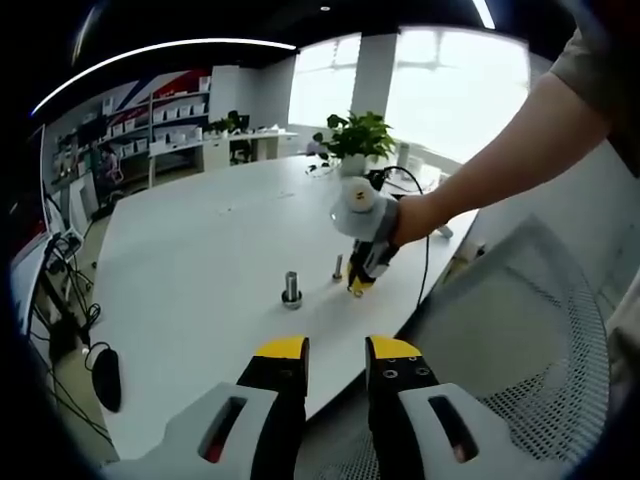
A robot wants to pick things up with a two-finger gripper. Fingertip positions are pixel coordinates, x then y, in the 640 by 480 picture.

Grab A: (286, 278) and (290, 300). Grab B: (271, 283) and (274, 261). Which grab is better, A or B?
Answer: A

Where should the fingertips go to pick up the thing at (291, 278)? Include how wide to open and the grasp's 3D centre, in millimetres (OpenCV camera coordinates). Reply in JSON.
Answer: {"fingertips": [[277, 289], [306, 287]], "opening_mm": 47, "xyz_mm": [-71, 72, 334]}

